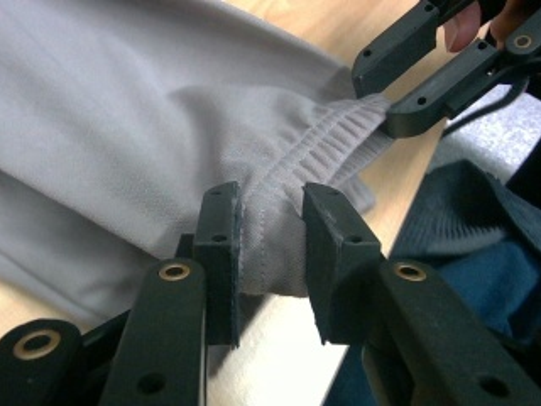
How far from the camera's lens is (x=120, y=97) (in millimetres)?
144

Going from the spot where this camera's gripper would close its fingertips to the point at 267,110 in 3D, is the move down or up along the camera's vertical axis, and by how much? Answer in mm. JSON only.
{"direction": "up", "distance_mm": 39}

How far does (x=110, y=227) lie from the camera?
10.5 cm

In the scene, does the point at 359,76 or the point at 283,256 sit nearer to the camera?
the point at 283,256

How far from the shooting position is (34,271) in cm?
9.9

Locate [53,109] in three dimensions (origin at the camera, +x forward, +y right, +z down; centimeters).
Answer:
(12.8, -8.1, -3.5)

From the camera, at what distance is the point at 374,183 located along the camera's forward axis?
186 mm

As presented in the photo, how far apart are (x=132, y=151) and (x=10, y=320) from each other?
68 millimetres

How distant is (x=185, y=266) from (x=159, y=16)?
0.482 ft

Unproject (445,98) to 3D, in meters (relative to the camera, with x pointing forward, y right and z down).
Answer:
(0.138, 0.062, -0.037)

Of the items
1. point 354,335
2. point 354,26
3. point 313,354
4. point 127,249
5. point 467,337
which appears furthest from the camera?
point 354,26

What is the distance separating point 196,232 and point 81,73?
11.1cm

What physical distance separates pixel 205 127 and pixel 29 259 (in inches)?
2.86

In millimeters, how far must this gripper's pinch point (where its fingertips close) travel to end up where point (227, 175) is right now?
20

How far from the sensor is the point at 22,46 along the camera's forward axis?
0.465 feet

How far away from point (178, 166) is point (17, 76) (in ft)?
0.247

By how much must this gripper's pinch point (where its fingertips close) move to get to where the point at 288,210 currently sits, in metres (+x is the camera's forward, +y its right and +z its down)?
(-0.013, 0.005, -0.004)

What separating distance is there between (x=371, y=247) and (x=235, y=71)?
12.6cm

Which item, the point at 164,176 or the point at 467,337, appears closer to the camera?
the point at 467,337

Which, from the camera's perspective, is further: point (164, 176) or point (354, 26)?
point (354, 26)

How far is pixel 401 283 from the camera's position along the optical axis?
0.069m

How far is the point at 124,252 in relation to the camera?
11.1 cm

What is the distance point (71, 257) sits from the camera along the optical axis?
0.103 metres

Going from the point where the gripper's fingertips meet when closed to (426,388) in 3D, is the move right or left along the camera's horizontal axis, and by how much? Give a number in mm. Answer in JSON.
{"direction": "right", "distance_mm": 22}

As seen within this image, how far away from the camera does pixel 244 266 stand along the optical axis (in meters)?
0.096

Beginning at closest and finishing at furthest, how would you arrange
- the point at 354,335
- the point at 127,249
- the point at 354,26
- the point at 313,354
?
the point at 354,335 < the point at 127,249 < the point at 313,354 < the point at 354,26

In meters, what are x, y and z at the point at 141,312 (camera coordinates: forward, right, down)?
(0.059, -0.022, 0.018)
